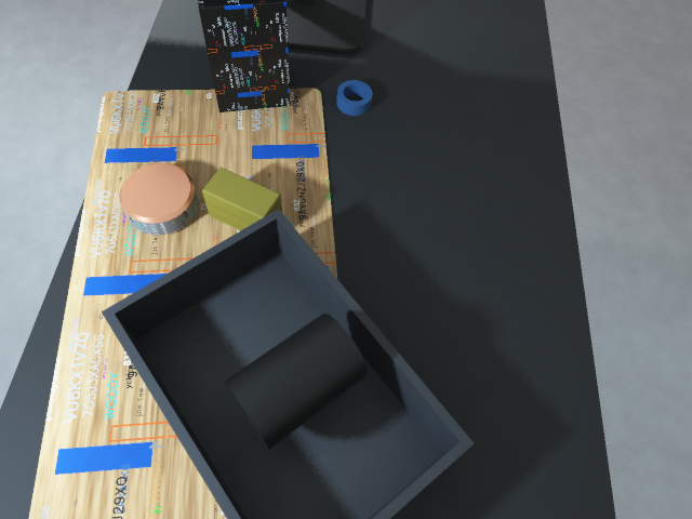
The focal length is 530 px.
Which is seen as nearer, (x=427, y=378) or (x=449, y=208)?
(x=427, y=378)

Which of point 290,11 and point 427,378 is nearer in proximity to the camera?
point 427,378

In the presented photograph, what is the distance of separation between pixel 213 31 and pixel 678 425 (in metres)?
1.26

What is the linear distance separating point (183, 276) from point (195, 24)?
1.544ft

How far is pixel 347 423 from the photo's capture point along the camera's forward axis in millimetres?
535

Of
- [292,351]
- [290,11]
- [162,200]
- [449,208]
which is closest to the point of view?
[292,351]

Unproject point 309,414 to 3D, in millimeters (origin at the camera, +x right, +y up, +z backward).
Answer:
(-31, -134, -458)

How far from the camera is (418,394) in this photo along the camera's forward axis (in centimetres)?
48.5

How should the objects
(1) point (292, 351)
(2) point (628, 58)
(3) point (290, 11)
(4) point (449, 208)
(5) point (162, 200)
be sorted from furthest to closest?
(2) point (628, 58) > (3) point (290, 11) > (4) point (449, 208) > (5) point (162, 200) > (1) point (292, 351)

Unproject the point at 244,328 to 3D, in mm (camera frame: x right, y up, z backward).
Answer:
(-109, -74, -575)

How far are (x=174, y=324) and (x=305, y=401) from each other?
0.20 meters

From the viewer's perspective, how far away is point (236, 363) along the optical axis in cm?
55.6

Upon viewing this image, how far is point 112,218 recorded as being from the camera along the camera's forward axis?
2.074ft

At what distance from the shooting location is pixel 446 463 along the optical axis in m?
0.45

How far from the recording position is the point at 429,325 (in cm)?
59.7

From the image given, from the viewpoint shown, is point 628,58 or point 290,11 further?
point 628,58

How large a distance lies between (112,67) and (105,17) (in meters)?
0.23

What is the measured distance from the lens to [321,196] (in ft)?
2.19

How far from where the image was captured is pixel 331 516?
1.619 feet

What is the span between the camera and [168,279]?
51.8cm

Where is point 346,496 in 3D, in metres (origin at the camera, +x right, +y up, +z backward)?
(0.001, -0.224, -0.502)

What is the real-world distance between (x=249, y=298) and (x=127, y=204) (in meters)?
0.18

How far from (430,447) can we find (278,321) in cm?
20.5
